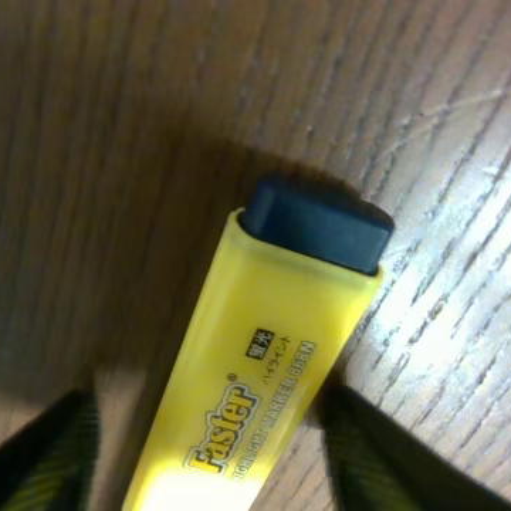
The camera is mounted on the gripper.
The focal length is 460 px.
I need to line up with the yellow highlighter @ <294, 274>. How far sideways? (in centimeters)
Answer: 1.3 cm to the right
